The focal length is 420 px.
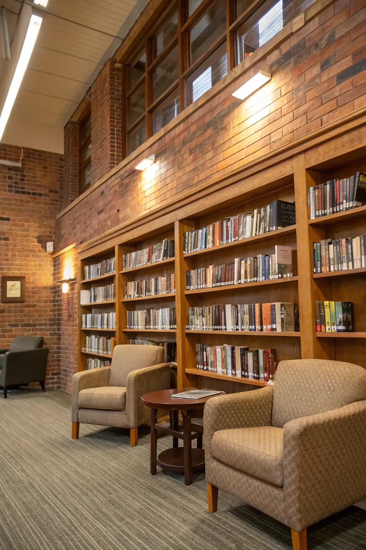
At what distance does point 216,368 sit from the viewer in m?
3.62

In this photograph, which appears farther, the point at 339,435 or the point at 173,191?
the point at 173,191

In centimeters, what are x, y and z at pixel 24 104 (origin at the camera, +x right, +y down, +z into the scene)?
(-260, -280, 685)

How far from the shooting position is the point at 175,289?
162 inches

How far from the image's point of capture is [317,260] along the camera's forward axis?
8.89 ft

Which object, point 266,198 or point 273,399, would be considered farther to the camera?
point 266,198

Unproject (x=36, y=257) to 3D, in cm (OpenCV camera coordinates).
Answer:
(-274, -32, 779)

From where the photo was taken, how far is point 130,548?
6.64 feet

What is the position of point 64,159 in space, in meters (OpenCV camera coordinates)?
(-2.30, -2.24, 8.08)

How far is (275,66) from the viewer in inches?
125

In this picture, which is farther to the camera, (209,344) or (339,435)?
(209,344)

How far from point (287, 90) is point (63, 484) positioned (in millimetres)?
3201

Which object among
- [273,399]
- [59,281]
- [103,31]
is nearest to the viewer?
[273,399]

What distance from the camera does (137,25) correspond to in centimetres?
529

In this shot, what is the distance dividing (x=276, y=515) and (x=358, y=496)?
46 centimetres

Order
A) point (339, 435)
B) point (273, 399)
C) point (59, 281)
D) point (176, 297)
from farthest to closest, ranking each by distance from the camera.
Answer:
point (59, 281) > point (176, 297) > point (273, 399) > point (339, 435)

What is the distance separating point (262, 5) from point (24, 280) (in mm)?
5913

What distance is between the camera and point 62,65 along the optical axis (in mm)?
5984

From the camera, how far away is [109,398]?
3732 mm

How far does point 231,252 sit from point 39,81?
4.54 metres

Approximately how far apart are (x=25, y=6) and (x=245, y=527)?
5189mm

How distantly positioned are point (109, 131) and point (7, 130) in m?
2.76

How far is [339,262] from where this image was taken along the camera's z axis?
258 cm
